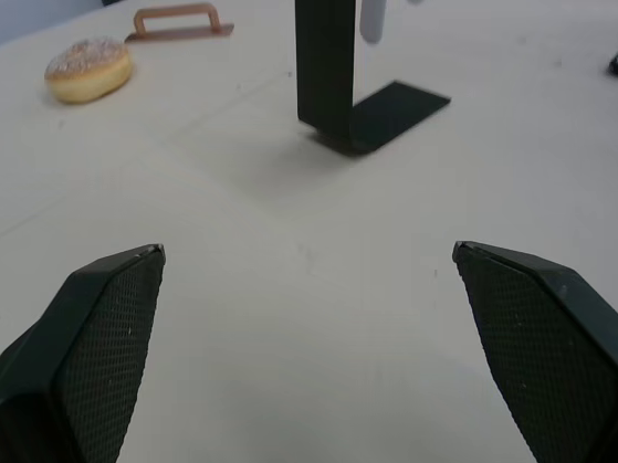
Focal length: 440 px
Is the donut closer to the right or left edge of the photo?

left

If this photo were printed mirror-reversed across a two-page spread, which page would the donut be on, right or left?

right

